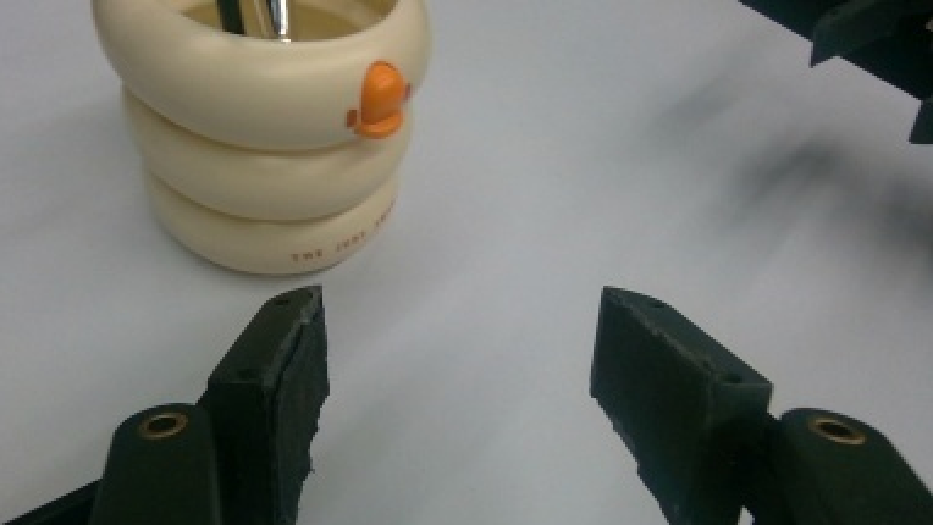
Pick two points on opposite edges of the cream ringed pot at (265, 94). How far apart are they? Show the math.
Real size ≈ 8.8 cm
Edges: (118, 74), (423, 74)
Size in the image = 423 - 118 = 305 px
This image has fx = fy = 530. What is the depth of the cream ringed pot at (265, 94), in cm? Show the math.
Depth = focal length · real size / size in the image = 530 · 8.8 / 305 = 15.3 cm
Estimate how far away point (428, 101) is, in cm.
30.1
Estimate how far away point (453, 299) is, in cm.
23.0
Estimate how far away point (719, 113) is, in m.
0.364
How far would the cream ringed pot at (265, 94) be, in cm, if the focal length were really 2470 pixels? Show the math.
Depth = focal length · real size / size in the image = 2470 · 8.8 / 305 = 71.3 cm
